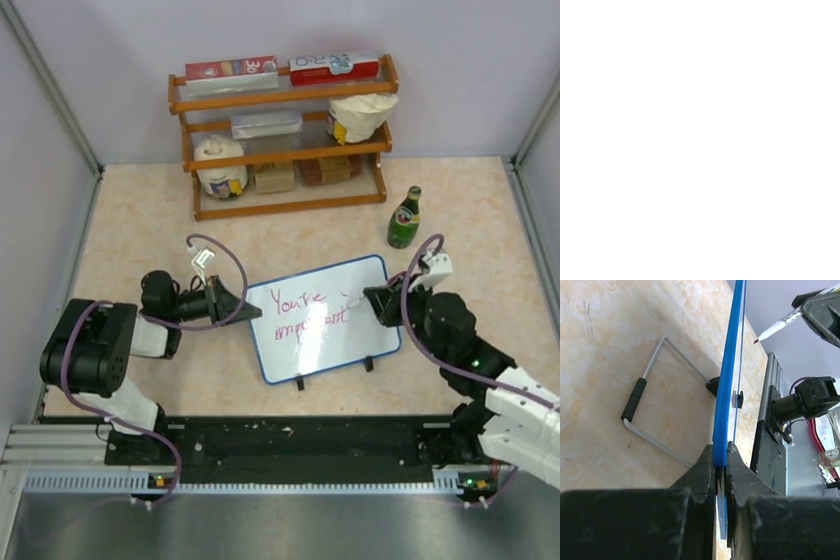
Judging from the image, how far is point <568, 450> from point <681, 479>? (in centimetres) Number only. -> 12.6
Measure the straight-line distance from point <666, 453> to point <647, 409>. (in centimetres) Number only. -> 5.2
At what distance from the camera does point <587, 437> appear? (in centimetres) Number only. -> 19.2
